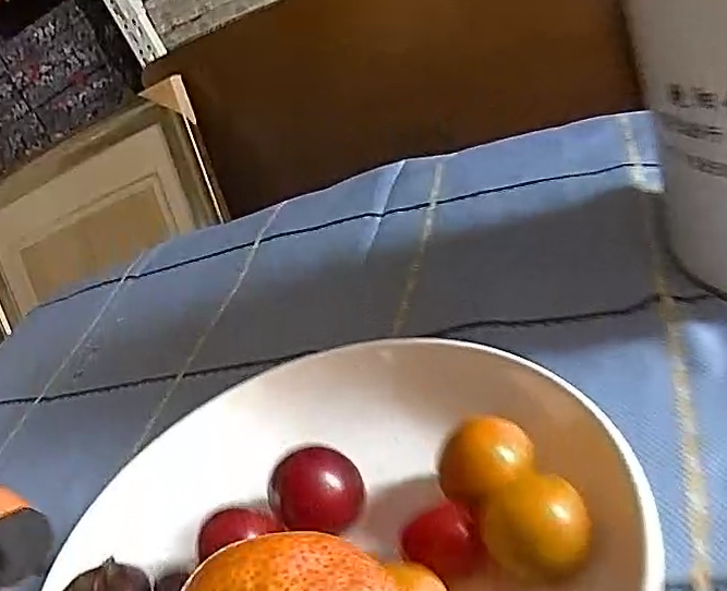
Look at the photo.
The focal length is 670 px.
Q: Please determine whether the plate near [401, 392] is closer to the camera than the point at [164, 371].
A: Yes
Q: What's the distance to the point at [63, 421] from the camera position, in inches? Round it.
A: I'd estimate 18 in.
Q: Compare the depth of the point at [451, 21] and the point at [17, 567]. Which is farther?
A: The point at [451, 21] is farther.
